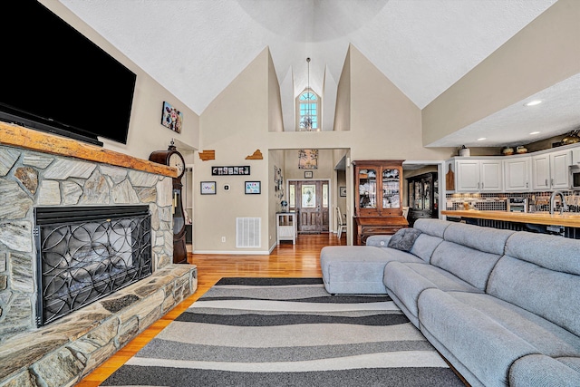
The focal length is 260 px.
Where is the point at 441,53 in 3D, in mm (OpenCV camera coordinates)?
(2270, -2087, 3852)

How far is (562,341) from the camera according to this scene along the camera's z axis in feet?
4.17

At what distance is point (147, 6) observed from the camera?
2869 millimetres

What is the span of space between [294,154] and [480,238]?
7103 mm

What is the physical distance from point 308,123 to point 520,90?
6.62m

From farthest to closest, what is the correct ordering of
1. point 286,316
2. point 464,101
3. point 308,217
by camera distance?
point 308,217 → point 464,101 → point 286,316

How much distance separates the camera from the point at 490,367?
1.19 meters

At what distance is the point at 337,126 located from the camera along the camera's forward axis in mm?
7375

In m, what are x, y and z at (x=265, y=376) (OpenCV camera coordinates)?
(-0.15, 1.14, 1.60)

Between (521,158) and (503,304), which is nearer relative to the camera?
(503,304)

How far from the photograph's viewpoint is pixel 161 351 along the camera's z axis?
1.89 meters

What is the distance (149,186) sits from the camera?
283 cm

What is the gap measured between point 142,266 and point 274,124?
4362 millimetres

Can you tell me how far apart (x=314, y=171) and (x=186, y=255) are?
5.68 meters

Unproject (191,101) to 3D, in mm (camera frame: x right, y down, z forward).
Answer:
(-1833, -1723, 4801)

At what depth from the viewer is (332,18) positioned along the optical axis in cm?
495

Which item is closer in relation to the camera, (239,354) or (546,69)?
(239,354)

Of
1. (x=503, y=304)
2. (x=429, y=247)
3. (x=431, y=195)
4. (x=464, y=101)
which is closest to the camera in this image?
(x=503, y=304)

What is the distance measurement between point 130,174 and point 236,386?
6.82ft

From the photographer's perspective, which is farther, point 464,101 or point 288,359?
point 464,101

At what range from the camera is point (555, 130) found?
418 cm

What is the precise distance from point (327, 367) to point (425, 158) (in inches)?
190

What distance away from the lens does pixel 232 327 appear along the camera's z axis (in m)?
2.24
